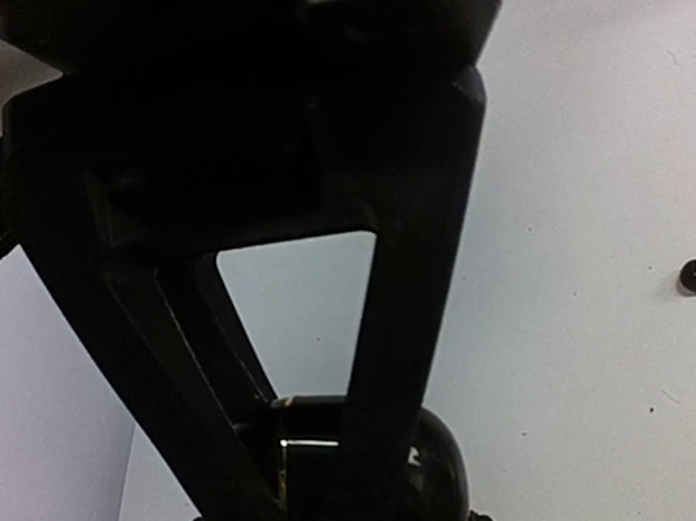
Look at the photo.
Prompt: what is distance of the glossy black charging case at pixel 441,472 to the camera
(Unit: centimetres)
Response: 8.6 centimetres from the camera.

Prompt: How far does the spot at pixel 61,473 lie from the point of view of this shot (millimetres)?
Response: It's 476 millimetres away.

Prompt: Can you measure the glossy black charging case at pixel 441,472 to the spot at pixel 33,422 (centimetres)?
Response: Close to 52.7 centimetres.

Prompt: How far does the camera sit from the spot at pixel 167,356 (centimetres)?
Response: 6.8 centimetres, roughly.

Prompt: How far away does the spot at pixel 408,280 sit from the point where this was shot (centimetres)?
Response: Looks like 6.3 centimetres.

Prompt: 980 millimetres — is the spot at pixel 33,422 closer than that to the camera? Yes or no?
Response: yes

